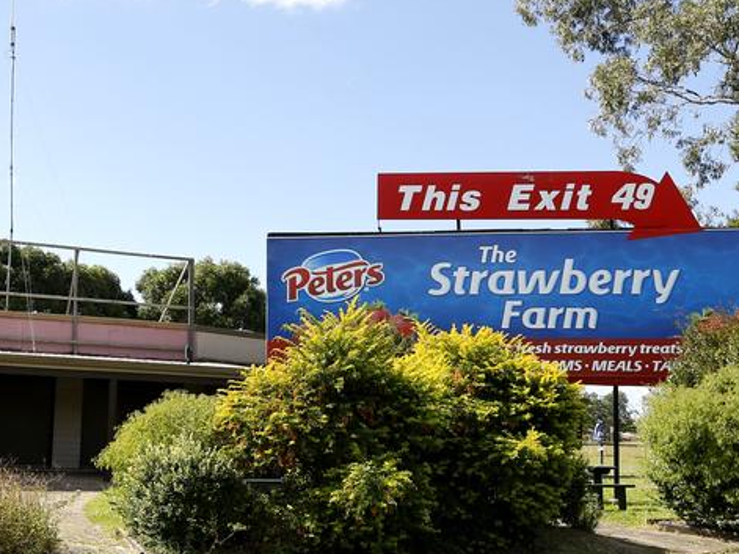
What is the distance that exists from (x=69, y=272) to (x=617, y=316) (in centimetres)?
3865

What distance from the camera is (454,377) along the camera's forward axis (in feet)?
40.1

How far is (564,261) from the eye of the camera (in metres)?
19.4

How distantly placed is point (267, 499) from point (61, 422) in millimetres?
18856

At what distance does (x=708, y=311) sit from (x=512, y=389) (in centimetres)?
739

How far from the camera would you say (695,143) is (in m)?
31.7

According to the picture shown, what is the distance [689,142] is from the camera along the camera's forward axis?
31.7 metres

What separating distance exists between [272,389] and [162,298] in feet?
150

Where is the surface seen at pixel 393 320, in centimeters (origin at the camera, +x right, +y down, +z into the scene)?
(46, 85, 1940)

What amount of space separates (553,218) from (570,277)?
1.36 meters

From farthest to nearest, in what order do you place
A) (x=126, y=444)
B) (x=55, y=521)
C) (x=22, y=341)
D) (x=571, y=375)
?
(x=22, y=341) > (x=571, y=375) > (x=126, y=444) > (x=55, y=521)

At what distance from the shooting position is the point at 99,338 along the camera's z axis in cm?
2460

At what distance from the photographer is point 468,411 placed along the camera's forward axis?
1167 cm

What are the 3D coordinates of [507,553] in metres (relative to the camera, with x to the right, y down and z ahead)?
(1.61, 3.21, 11.64)

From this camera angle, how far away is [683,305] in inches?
752

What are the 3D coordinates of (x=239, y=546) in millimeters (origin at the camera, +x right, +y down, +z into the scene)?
(-1370, 2840, 10571)

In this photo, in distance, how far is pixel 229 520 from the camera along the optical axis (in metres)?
10.4

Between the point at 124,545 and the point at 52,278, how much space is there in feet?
138

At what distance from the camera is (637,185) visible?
64.6 ft

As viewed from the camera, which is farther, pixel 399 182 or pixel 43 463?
pixel 43 463

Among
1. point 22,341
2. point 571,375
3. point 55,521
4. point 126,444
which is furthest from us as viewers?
point 22,341

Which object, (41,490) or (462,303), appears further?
(462,303)

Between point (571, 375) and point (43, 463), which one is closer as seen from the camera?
point (571, 375)
